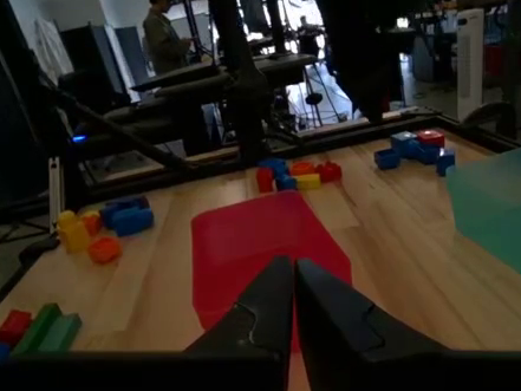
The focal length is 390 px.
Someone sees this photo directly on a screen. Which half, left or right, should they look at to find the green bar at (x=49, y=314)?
left
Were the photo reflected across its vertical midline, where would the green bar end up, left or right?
right
